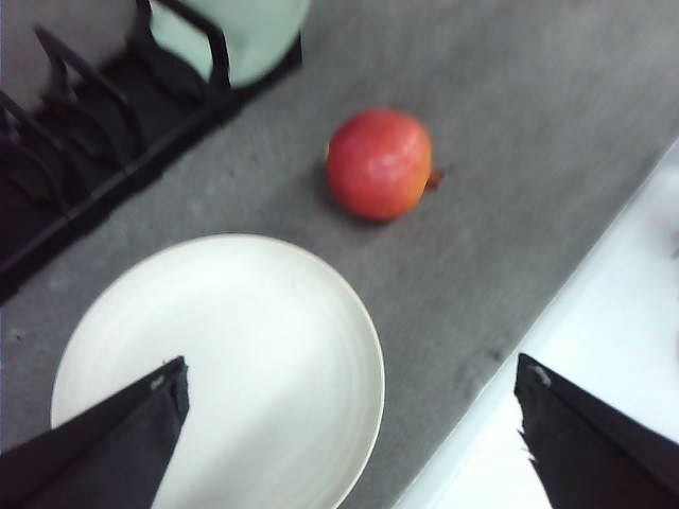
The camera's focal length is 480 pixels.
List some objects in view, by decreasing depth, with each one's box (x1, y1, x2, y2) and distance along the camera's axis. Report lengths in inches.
- white plate: [151, 0, 311, 87]; 15.8 in
- black dish rack: [0, 0, 301, 303]; 15.1 in
- red pomegranate: [326, 106, 441, 221]; 13.3 in
- white plate: [52, 234, 384, 509]; 13.2 in

